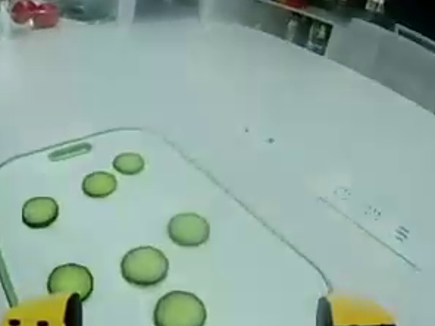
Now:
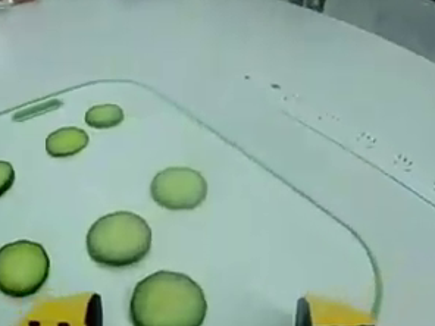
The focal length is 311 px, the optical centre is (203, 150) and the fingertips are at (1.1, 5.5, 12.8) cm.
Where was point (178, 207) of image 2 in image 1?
[187, 244]
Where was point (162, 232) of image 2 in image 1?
[176, 263]
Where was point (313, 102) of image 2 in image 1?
[304, 156]
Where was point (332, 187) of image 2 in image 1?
[308, 233]
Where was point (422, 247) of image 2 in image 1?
[376, 285]
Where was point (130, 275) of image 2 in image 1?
[153, 293]
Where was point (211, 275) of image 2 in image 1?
[212, 295]
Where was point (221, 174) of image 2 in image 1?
[221, 220]
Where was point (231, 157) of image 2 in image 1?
[229, 207]
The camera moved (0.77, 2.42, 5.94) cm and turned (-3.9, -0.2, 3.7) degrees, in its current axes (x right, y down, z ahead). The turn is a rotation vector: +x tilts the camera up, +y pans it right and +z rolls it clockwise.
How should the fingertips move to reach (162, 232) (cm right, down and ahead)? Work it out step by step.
Same point in image 1: (176, 263)
Lens distortion: small
Without the rotation = (176, 263) rotated by (3.9, 0.2, -3.7) degrees = (184, 241)
Disparity in x = 184 - 162 = 22 px
Pixels from centre = 184 - 203 = -19 px
Depth = (focal length · move right - pixels from centre · move ahead) / disparity = (311 · 0.77 - (-19) · 5.94) / 22 = (239.47 - (-112.86)) / 22 = 352.33 / 22 = 16.0 cm
Right of the camera ≈ -2.2 cm
Down from the camera ≈ 4.4 cm
From the fingertips = (right, down, depth) - fingertips = (-2.2, 4.4, 16.0) - (1.1, 5.5, 12.8) = (-3.3, -1.1, 3.2) cm
If I closed now, would that point be between the fingertips? no
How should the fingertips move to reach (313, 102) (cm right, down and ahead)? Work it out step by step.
Same point in image 1: (304, 156)
Lens distortion: too large to triangulate
Estimated depth ≈ 30.8 cm
Right of the camera ≈ 11.6 cm
Down from the camera ≈ -5.1 cm
From the fingertips = (right, down, depth) - fingertips = (11.6, -5.1, 30.8) - (1.1, 5.5, 12.8) = (10.5, -10.6, 18.0) cm
If I closed now, would that point be between the fingertips? no
